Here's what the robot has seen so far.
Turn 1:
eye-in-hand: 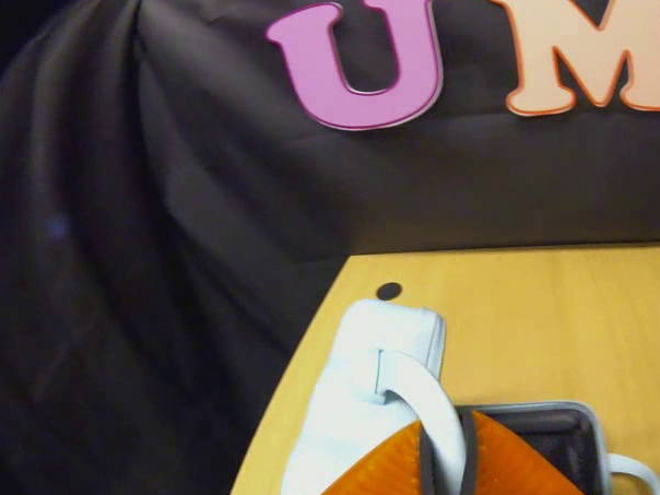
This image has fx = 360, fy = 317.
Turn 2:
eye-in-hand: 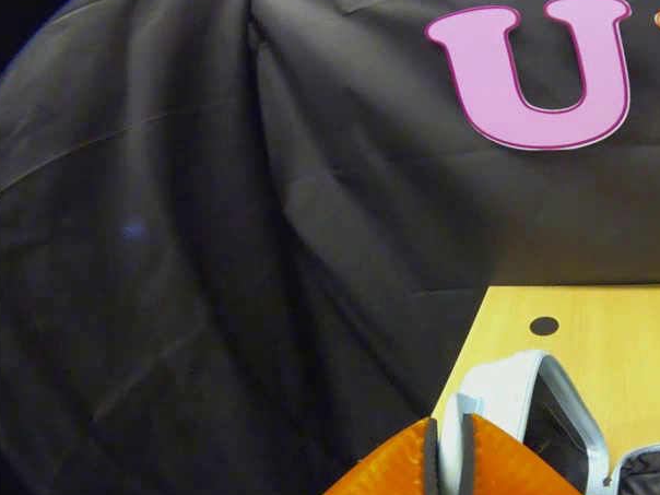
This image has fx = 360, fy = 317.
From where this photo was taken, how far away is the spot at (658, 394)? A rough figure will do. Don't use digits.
Twenty-five centimetres

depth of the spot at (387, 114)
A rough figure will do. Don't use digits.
Sixty centimetres

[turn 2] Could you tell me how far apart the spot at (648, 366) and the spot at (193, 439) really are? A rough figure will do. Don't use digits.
Seventy-eight centimetres

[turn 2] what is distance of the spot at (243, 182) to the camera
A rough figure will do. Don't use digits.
Seventy-one centimetres

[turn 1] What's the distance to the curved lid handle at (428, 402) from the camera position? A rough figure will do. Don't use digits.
Twelve centimetres

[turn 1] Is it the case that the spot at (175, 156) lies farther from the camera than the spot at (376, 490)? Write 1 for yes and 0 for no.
1

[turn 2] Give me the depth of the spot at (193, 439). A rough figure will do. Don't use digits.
Fifty-four centimetres

